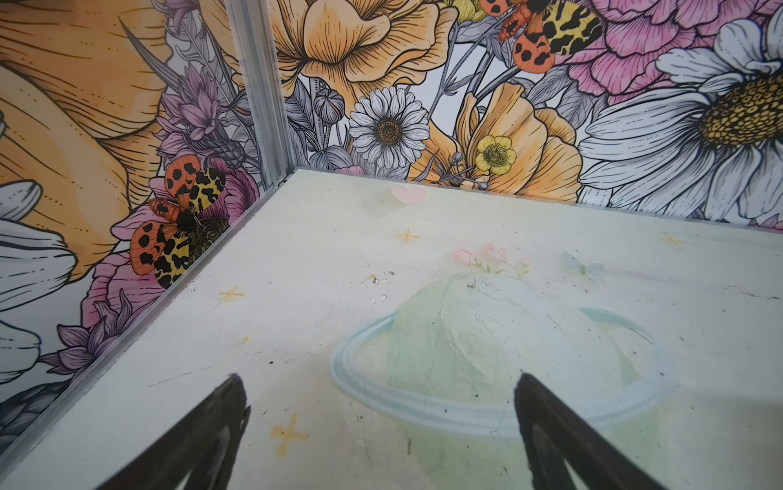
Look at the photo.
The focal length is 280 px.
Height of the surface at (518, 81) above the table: 13.7 cm.
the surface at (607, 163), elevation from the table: 4.7 cm.
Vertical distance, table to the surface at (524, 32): 18.6 cm.
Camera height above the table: 20.9 cm.
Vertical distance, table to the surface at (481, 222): 0.0 cm.
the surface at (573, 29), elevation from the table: 19.1 cm.
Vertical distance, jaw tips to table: 11.1 cm.
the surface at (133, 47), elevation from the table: 17.3 cm.
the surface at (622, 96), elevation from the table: 12.9 cm.
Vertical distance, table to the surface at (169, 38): 17.6 cm.
